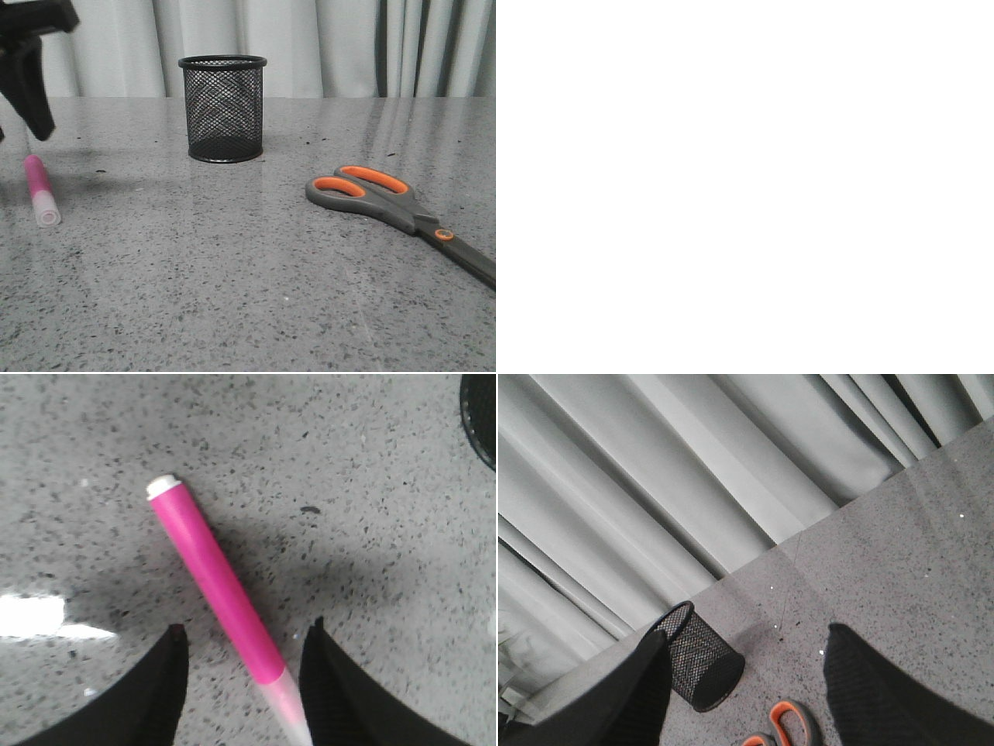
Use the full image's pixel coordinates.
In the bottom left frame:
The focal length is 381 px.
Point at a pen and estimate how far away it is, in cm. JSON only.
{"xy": [209, 576], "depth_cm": 15.7}
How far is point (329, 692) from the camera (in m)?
0.087
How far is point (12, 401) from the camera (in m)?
0.151
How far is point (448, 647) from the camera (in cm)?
19.6
